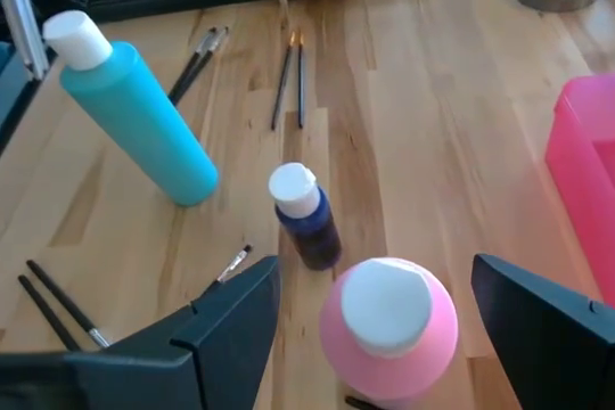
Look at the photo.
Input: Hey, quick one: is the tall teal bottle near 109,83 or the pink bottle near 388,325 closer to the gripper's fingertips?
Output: pink bottle
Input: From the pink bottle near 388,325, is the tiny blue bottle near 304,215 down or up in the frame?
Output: up
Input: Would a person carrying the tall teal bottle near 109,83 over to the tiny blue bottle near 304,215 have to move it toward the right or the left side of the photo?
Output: right
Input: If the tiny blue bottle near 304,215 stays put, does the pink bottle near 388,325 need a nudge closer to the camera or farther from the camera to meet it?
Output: farther
